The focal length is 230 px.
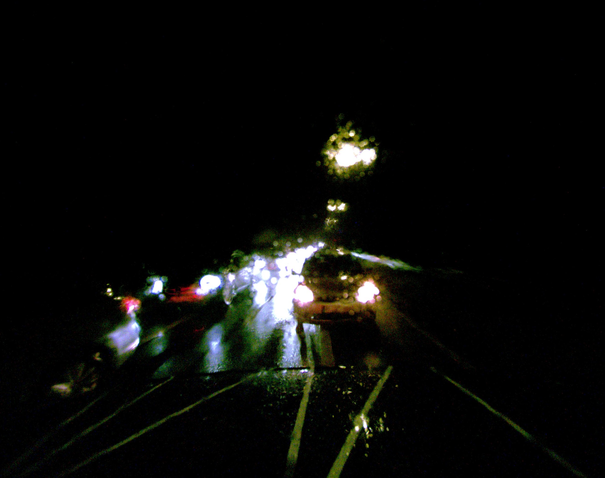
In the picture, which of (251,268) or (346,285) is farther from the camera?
(251,268)

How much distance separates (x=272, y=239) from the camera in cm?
899

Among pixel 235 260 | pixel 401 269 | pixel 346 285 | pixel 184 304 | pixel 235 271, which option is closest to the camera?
pixel 346 285

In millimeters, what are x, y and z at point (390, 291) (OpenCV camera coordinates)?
(3058, 1805, 7818)

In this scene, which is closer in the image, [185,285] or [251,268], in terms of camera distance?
[185,285]

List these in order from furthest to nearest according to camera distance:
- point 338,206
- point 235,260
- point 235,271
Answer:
point 338,206, point 235,260, point 235,271

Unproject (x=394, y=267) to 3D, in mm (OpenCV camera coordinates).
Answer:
(4154, 1283, 10291)

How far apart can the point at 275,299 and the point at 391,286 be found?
4.30m

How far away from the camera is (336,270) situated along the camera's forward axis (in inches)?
241

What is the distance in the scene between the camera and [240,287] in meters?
7.67

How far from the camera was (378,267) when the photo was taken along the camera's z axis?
13.5 m

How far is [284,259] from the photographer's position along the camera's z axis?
46.5ft

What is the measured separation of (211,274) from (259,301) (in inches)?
68.1

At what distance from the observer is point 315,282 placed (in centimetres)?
464

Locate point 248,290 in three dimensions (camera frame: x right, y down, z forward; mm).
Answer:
(-2068, 1988, 8927)

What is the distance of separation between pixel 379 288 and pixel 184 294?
648cm

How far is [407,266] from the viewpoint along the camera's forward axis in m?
9.40

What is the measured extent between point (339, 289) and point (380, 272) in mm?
8585

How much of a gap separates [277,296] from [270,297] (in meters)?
0.34

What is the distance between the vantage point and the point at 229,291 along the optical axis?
6.74 metres

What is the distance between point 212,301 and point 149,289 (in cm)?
144

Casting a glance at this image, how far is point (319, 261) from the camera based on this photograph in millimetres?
5638
